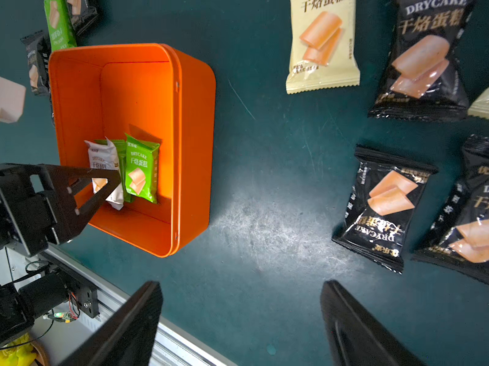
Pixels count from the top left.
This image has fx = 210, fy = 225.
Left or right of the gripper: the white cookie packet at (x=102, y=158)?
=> I'm going with left.
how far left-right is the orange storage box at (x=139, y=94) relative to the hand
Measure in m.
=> Close to 0.126 meters left.
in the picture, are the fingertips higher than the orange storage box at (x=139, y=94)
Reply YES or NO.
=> NO.
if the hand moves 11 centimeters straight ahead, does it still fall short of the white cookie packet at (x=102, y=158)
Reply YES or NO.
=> YES
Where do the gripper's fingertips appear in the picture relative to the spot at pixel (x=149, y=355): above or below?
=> The gripper's fingertips appear above the spot at pixel (x=149, y=355) in the picture.
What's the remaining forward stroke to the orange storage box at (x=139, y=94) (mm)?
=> I'd say 216 millimeters.
